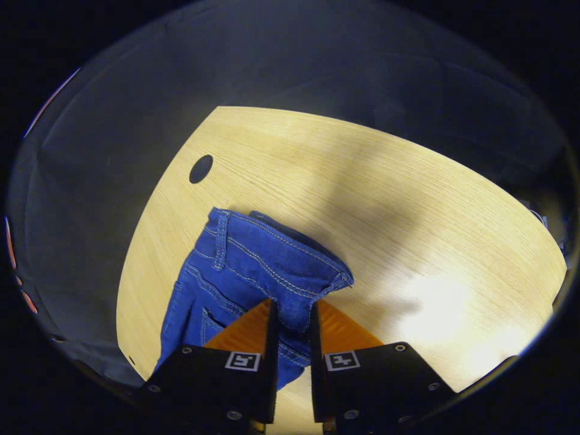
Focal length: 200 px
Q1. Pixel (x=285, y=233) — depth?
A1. The depth is 0.163 m.

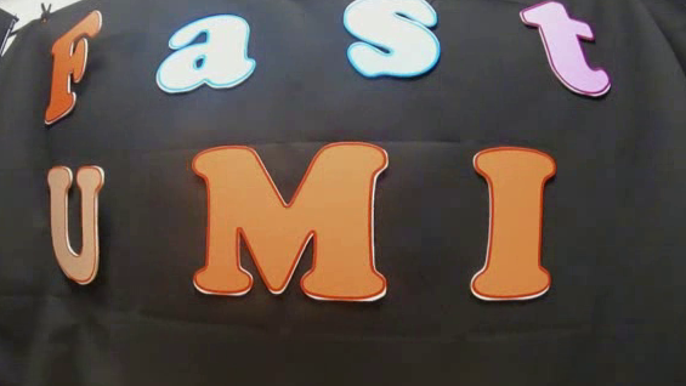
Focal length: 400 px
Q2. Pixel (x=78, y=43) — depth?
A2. The depth is 0.808 m.

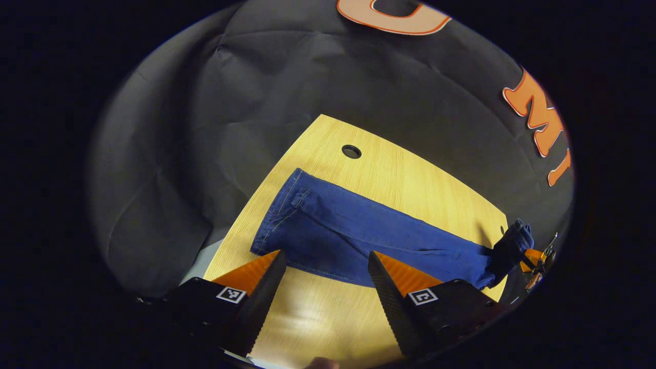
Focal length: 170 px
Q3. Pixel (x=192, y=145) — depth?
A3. The depth is 0.484 m.

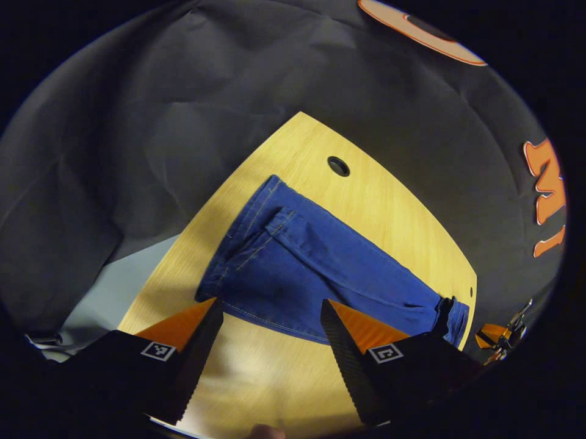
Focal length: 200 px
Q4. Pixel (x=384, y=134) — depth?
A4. The depth is 0.410 m.

